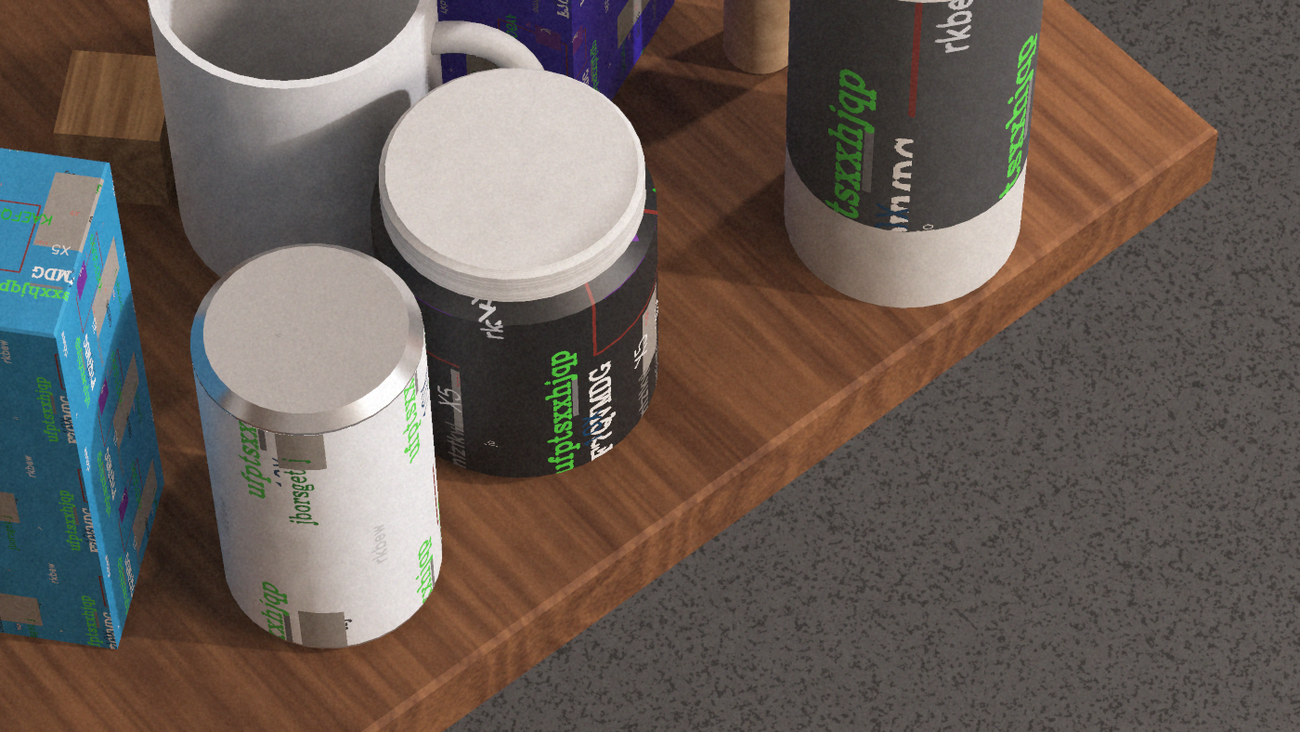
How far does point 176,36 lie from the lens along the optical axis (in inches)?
52.60

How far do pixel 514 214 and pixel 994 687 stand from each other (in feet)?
2.600

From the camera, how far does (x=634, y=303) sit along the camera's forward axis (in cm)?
132.6

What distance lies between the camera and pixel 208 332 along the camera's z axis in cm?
125.7

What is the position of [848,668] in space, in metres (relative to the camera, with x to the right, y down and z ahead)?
(0.091, 0.139, 2.050)

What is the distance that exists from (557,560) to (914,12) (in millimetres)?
203

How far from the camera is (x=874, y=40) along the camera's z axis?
1.307m

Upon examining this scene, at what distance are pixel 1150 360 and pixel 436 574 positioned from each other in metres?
0.860

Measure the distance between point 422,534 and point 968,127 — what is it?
20.4 centimetres

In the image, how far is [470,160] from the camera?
1312 millimetres

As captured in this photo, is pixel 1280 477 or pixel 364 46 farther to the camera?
pixel 1280 477

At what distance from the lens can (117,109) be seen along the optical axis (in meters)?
1.416

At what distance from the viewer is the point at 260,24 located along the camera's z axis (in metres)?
1.426

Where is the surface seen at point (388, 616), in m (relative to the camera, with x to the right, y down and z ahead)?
(-0.078, 0.074, 1.331)

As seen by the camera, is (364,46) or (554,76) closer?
(554,76)

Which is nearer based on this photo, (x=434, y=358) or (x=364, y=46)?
(x=434, y=358)

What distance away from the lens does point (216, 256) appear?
1411mm

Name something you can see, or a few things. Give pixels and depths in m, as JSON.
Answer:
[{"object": "cube", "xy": [118, 123], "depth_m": 1.413}, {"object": "mug", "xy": [295, 132], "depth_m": 1.342}]
